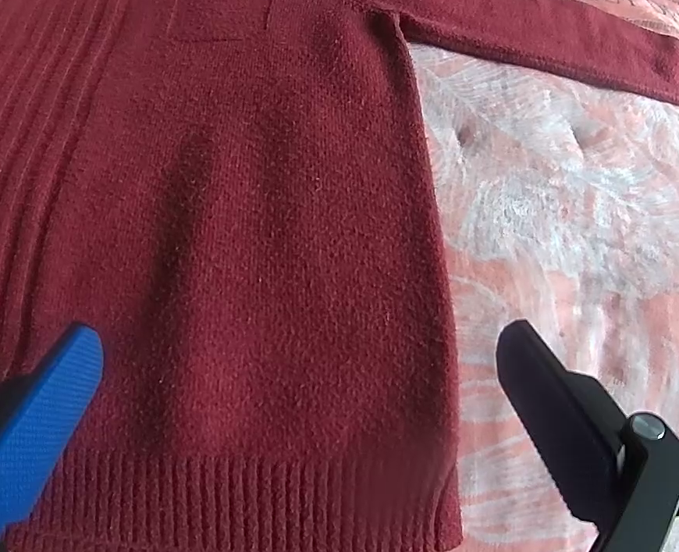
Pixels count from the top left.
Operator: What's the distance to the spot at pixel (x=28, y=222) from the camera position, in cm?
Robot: 25.3cm
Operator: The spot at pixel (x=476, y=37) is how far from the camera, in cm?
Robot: 35.5cm
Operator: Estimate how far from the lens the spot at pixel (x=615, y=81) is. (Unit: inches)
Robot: 14.2in
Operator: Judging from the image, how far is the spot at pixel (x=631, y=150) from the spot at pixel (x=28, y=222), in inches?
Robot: 17.6in
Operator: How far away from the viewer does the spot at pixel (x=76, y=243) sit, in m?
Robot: 0.253m
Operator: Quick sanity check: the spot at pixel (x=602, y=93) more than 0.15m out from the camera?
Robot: Yes
